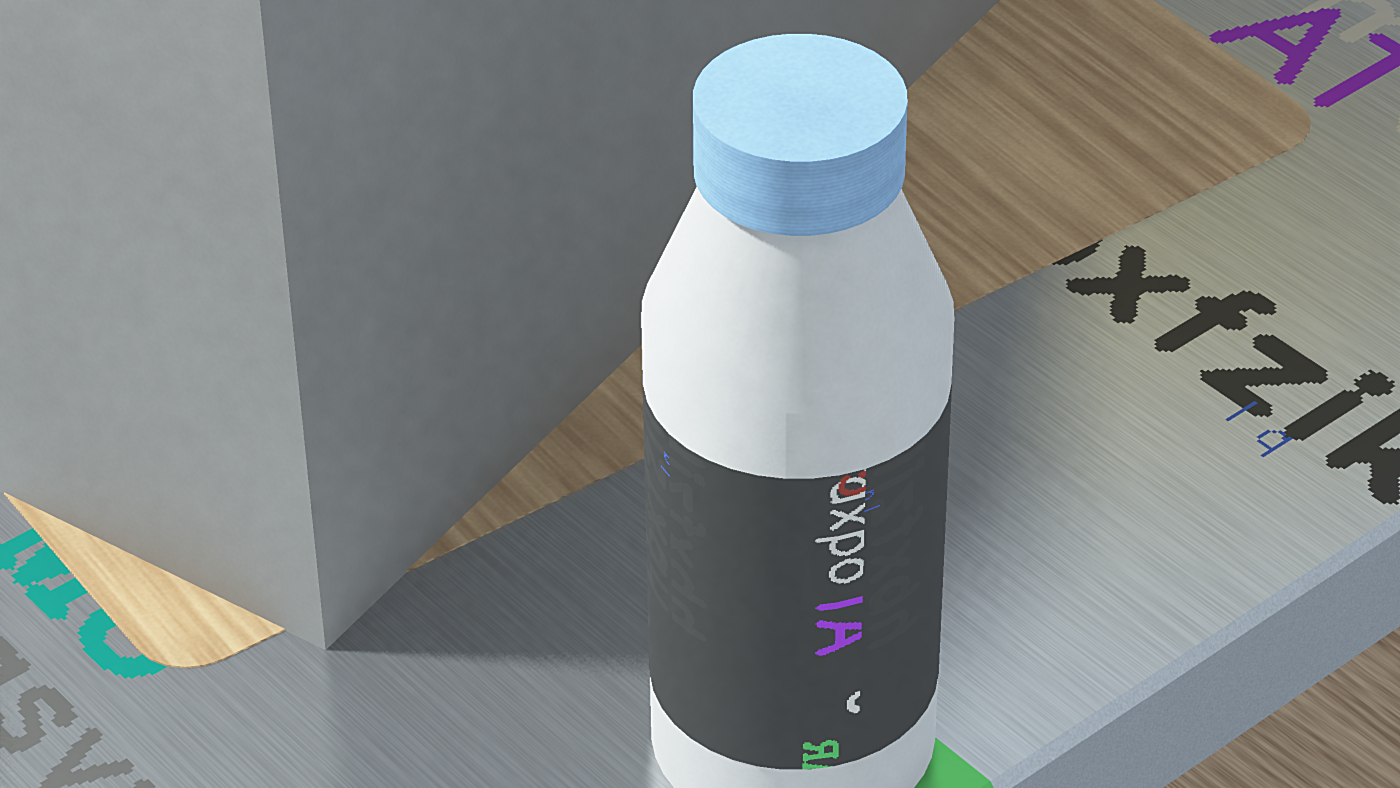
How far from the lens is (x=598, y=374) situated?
681 mm

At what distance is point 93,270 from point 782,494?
0.415ft

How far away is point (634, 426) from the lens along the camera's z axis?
26.56 inches

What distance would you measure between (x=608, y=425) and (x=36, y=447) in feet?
0.327

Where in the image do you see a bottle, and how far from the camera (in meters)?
(796,434), 0.547 meters

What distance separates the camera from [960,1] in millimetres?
756

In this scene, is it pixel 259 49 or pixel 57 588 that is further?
pixel 57 588

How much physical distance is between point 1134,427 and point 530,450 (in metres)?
0.106

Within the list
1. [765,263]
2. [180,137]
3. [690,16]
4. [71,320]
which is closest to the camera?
[765,263]

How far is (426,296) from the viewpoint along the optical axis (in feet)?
2.033

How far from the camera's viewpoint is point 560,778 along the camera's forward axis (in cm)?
61.1

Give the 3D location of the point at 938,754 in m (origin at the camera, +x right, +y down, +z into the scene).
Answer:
(0.038, 0.058, 0.615)

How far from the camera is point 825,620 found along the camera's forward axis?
571mm

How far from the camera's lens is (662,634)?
59.0cm

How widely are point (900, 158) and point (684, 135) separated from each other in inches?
5.65

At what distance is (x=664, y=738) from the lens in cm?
60.6

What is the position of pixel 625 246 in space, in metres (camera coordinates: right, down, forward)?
(-0.013, -0.026, 0.672)

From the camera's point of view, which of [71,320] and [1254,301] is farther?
[1254,301]
